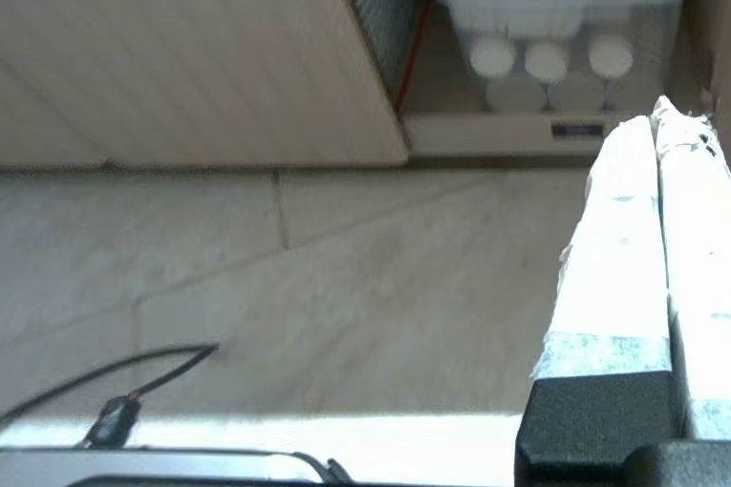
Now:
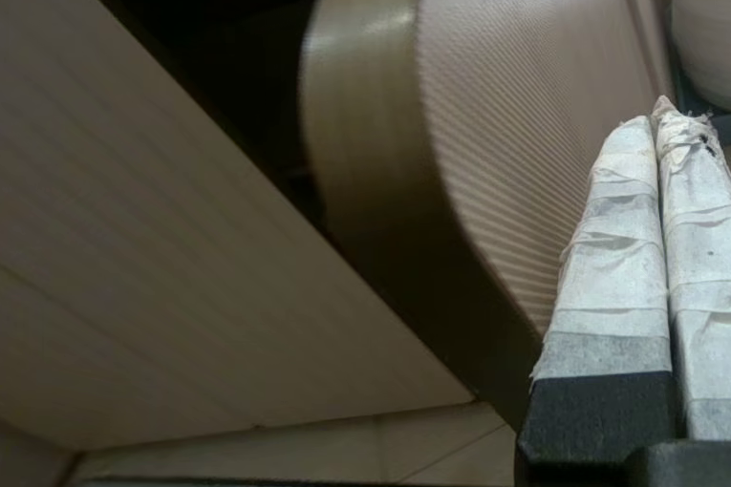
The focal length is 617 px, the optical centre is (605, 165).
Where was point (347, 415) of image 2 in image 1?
[240, 163]
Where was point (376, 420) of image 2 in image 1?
[275, 177]
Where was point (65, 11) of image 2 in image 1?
out of view
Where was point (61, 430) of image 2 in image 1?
out of view
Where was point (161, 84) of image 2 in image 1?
out of view
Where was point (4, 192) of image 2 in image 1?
out of view
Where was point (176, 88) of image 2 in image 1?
out of view
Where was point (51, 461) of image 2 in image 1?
out of view
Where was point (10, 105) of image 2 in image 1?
out of view
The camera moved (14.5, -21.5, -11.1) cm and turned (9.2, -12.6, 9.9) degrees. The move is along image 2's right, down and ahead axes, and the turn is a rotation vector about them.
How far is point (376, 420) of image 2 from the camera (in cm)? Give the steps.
Same point in image 1: (275, 177)
Lens distortion: small
Corrected for the turn = (275, 177) rotated by (-9.2, 12.6, -9.9) degrees = (443, 314)
Parallax in y = 314 − 420 = -106 px
Pixels from centre = 314 − 165 = 149 px
Depth = (focal length × move down − pixels from centre × move ahead) / parallax = (617 × (-21.5) − 149 × (-11.1)) / (-106) = (-13265.5 − (-1653.9)) / (-106) = -11611.6 / (-106) = 109.5 cm
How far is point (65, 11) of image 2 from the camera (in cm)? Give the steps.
Same point in image 1: out of view, so can't triangulate
Estimated depth ≈ 50.3 cm
